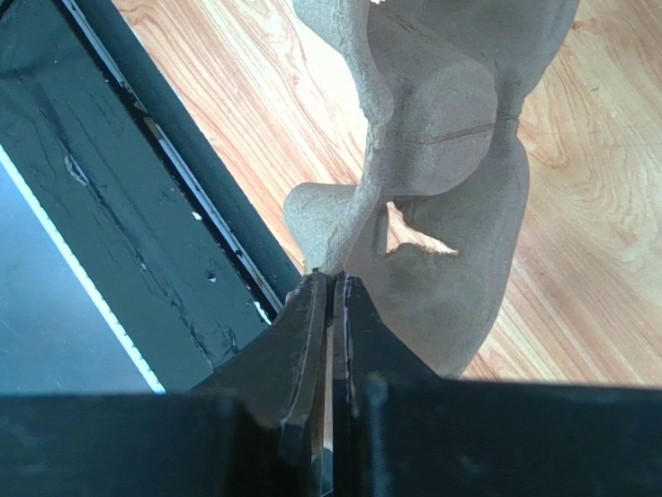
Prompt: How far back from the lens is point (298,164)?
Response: 35.1 centimetres

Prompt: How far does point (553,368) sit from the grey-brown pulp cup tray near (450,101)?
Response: 22.2 centimetres

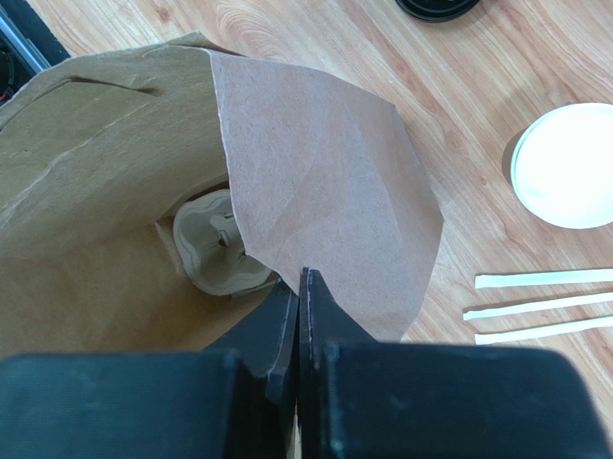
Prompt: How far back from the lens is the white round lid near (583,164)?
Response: 29.2 centimetres

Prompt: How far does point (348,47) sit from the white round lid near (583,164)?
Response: 23.3 centimetres

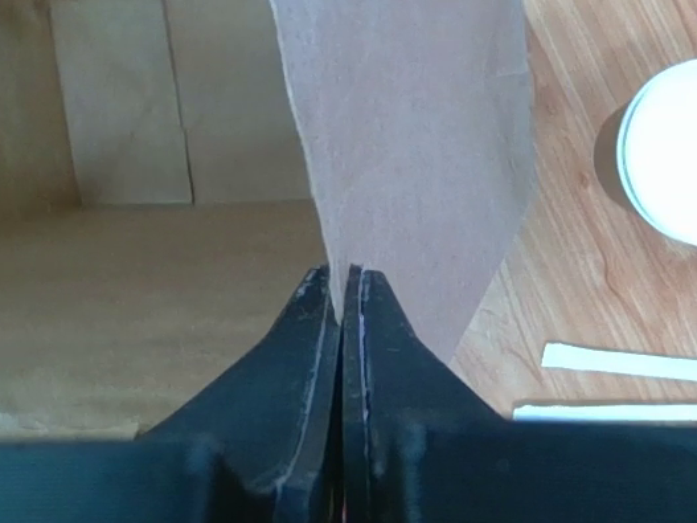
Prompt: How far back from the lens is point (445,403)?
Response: 8.8 centimetres

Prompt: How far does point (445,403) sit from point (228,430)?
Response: 2.2 centimetres

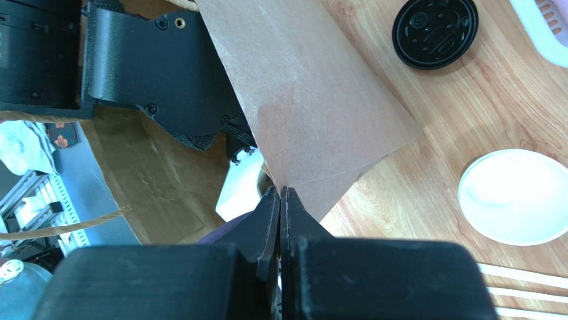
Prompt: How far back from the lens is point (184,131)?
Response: 13.2 centimetres

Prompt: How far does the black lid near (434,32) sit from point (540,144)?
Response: 17.9 centimetres

